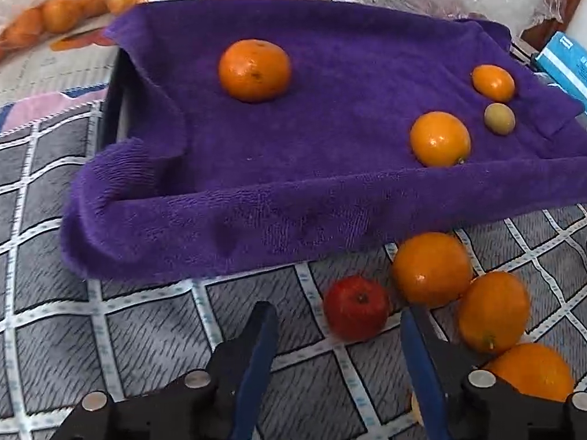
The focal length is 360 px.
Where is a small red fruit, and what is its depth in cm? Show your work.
Pixel: (357, 316)
Endpoints: (326, 318), (390, 297)
Size in the image = sqrt((390 - 326)^2 + (318 - 297)^2) = 67 px
True size: about 2.4 cm
Distance from the camera = focal length * true size / size in the image = 360 * 2.4 / 67 = 12.9 cm
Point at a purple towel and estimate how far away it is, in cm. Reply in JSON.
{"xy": [287, 218], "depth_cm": 12.1}
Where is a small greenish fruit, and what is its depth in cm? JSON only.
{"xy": [499, 118], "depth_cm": 23.0}
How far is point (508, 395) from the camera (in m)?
0.067
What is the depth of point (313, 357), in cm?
11.8
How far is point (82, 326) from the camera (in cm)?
9.8
